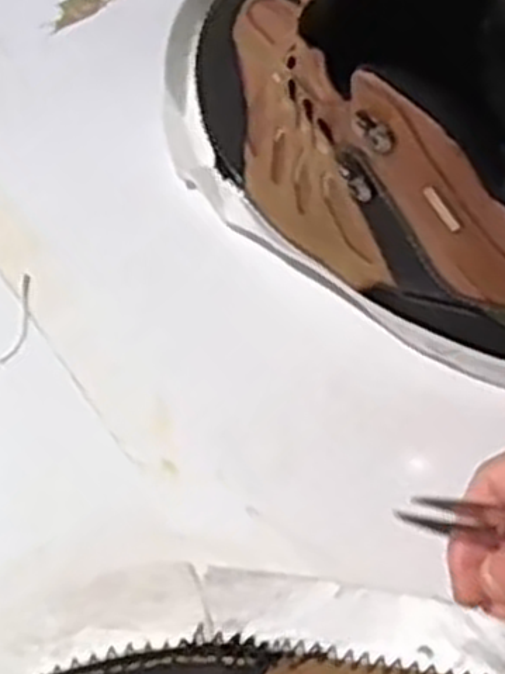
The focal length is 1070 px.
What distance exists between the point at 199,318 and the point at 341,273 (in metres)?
0.069

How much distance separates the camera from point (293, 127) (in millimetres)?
498

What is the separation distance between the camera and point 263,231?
524 millimetres

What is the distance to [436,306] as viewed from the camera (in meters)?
0.452

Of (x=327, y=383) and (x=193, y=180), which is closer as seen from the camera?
(x=327, y=383)

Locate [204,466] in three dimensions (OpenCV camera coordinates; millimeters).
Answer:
(-20, 54, 452)

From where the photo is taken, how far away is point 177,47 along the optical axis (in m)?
0.576

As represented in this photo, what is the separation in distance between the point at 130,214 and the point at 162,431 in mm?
127

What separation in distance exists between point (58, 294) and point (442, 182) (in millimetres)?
201

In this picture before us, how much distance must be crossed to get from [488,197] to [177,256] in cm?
17.3

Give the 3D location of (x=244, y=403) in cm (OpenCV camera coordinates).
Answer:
(-0.4, 2.8, 46.8)

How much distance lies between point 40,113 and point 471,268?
0.923 feet

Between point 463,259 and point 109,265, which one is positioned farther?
point 109,265

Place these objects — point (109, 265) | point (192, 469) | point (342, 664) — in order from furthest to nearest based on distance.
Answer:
point (109, 265) > point (192, 469) > point (342, 664)

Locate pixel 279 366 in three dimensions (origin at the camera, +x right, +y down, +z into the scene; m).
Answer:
(0.012, 0.013, 0.475)

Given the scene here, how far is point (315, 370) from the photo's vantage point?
18.53 inches

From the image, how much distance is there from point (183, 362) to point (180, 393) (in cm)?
1.6

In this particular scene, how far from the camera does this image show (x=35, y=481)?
454 millimetres

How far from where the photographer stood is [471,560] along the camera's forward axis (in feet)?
1.090

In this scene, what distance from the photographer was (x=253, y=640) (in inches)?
12.33

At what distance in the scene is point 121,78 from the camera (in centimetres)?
59.5

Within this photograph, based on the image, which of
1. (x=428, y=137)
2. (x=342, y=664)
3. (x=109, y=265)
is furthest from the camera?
(x=109, y=265)
